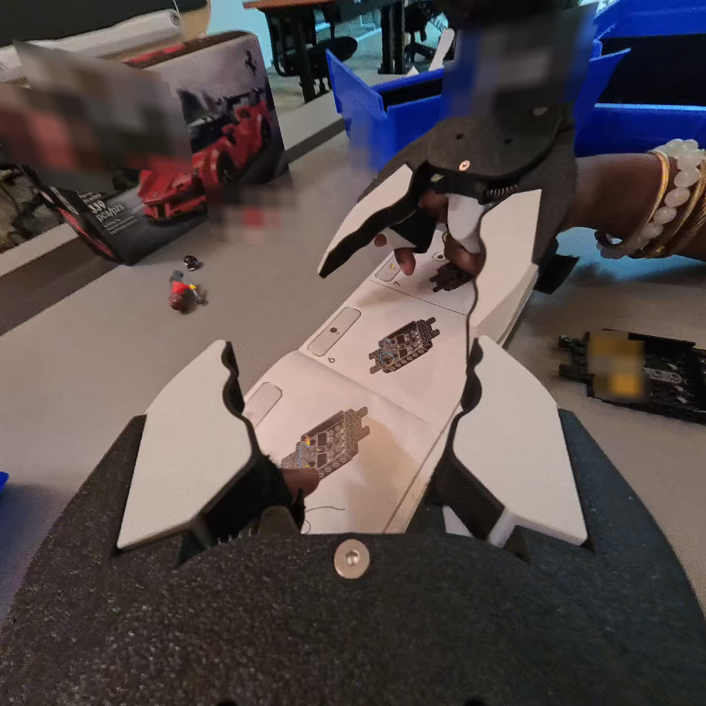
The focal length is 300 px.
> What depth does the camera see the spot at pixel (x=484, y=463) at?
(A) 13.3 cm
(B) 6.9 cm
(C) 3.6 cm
(B)
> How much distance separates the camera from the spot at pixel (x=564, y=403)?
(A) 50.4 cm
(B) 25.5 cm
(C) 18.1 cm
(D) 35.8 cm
(C)
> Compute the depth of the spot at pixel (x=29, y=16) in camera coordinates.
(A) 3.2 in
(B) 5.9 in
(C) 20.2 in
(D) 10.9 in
(D)
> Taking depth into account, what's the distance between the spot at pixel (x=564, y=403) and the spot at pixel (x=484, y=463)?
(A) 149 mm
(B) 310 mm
(A)
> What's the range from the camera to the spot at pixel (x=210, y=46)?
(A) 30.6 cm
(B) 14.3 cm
(A)
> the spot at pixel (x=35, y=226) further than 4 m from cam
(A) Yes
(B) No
(B)
